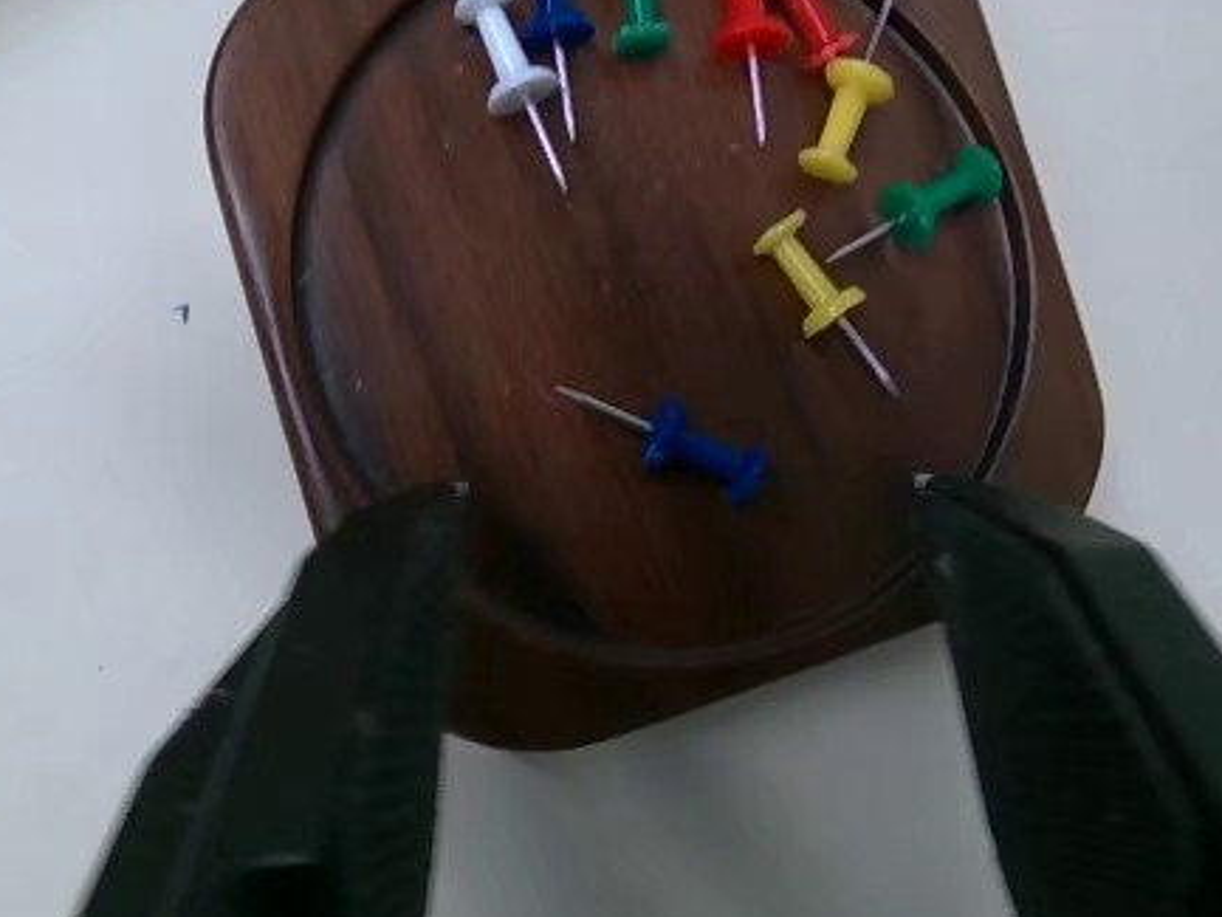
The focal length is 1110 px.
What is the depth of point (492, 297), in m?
0.124
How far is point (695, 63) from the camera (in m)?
0.132
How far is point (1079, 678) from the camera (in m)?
0.070
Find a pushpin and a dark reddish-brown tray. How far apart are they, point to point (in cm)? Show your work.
Pushpin: at (673, 444), depth ≈ 12.3 cm
Dark reddish-brown tray: at (430, 286), depth ≈ 12.3 cm
Gap in the image plane ≈ 3.2 cm
Depth gap = 12.3 - 12.3 = 0.0 cm
Total distance = √(gap in the image plane² + depth gap²) = √(3.2² + 0.0²) = 3.2 cm
